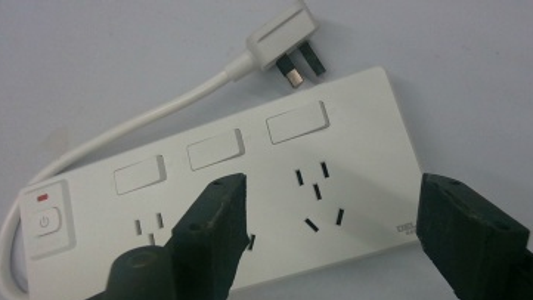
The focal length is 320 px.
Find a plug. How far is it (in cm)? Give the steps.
Pixel: (281, 37)
Edges: (258, 28), (298, 85)
Apparent size = √((298 − 258)² + (85 − 28)²) = 70 px
Actual size ≈ 3.4 cm
Distance from the camera = focal length × actual size ÷ apparent size = 320 × 3.4 ÷ 70 = 15.5 cm
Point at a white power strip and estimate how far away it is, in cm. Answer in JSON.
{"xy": [318, 145], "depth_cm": 15.3}
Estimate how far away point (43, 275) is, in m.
0.17
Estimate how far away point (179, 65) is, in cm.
20.1
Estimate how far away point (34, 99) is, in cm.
21.9
